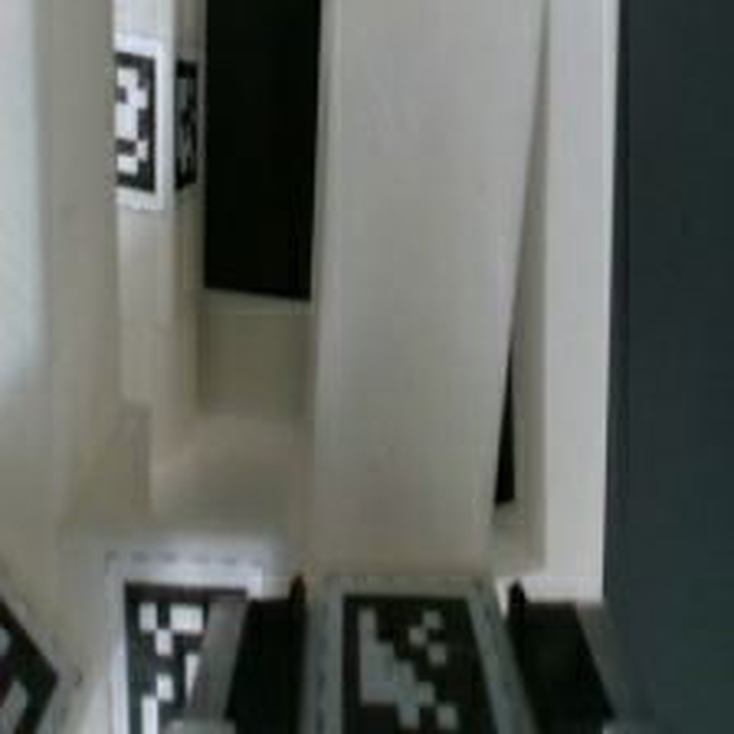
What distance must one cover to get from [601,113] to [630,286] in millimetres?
58

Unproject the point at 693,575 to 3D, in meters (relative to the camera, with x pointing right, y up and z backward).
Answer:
(0.133, -0.050, -0.216)

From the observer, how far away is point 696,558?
215mm

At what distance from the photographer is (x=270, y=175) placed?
0.582ft

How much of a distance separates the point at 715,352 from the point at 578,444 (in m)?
0.08

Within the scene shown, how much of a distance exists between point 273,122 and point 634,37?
125mm

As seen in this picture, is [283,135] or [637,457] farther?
[637,457]

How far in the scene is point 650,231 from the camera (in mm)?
191

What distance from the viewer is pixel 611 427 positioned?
202mm

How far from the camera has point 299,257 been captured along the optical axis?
18.2 centimetres

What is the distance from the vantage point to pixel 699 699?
22.7 cm

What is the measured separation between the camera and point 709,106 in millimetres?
185

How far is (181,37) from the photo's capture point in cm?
16.4

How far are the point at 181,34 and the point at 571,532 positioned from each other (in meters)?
0.15

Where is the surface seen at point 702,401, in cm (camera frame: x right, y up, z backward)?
(13.0, -0.9, -20.4)

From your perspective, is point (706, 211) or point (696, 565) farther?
point (696, 565)

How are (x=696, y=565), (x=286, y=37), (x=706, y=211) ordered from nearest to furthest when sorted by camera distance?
(x=286, y=37), (x=706, y=211), (x=696, y=565)
